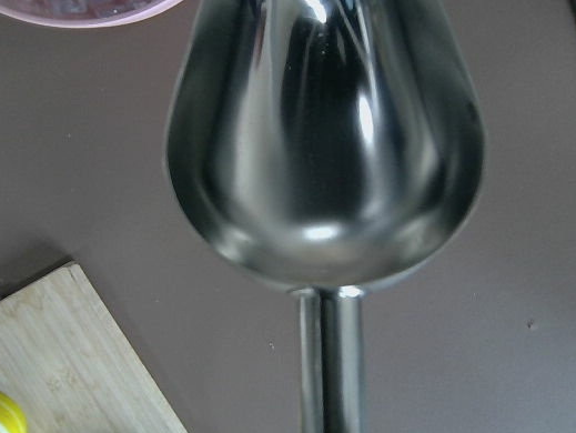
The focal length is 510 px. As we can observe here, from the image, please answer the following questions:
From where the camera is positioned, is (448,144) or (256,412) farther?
(256,412)

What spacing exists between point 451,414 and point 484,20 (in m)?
0.291

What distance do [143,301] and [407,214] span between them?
0.297 metres

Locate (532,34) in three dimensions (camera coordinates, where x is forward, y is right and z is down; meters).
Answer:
(0.353, 0.168, -0.125)

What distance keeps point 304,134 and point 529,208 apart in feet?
1.009

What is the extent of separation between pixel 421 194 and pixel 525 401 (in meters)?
0.341

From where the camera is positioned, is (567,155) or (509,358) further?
(509,358)

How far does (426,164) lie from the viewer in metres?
0.129

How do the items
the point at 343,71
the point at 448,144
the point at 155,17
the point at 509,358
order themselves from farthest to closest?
the point at 509,358
the point at 155,17
the point at 448,144
the point at 343,71

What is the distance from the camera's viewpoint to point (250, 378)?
39.1cm

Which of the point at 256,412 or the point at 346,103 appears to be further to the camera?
the point at 256,412

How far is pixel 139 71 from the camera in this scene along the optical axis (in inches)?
13.99

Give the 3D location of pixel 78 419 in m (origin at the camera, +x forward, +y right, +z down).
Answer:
(0.378, -0.154, 0.149)

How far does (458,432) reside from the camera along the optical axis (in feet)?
1.312

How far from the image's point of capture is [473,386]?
0.394 m

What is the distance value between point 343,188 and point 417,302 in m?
0.286

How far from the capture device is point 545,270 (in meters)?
0.380

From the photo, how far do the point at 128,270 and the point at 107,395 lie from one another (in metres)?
0.093

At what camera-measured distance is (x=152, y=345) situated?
387mm

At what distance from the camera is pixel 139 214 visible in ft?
1.218

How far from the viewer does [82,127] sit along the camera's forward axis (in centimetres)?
36.1

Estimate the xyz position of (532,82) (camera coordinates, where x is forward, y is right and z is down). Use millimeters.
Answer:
(358, 171, -94)

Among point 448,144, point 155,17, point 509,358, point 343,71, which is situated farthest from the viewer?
point 509,358
